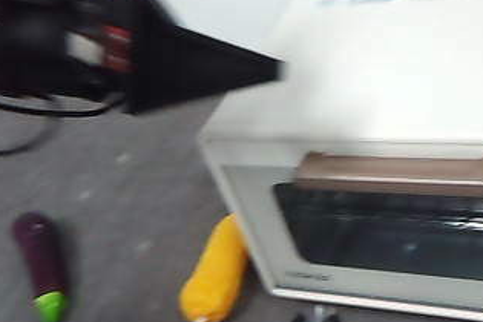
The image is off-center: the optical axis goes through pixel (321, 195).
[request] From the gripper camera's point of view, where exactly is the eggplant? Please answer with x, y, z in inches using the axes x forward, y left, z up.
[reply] 27.3, 11.0, -2.7
